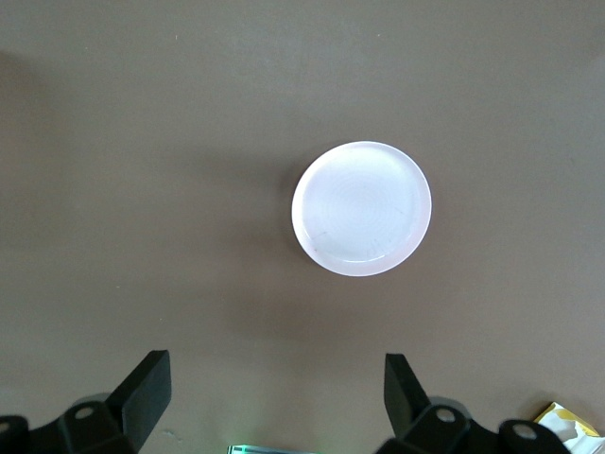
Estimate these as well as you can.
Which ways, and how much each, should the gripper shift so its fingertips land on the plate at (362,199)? 9.1 centimeters to the right, 6.1 centimeters up, 33.5 centimeters forward
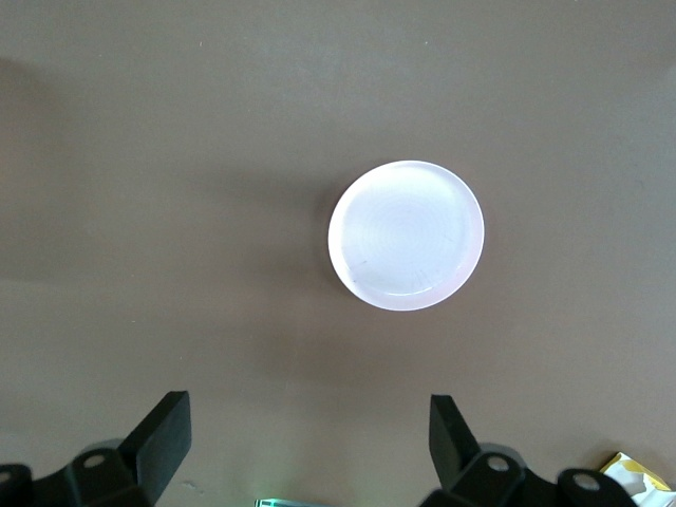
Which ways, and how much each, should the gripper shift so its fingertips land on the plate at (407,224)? 9.4 centimeters to the right, 5.8 centimeters up, 33.5 centimeters forward
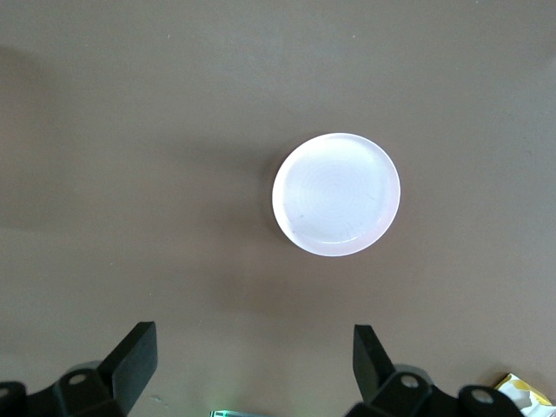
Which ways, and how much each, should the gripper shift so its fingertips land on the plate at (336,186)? 9.6 centimeters to the right, 5.6 centimeters up, 33.7 centimeters forward
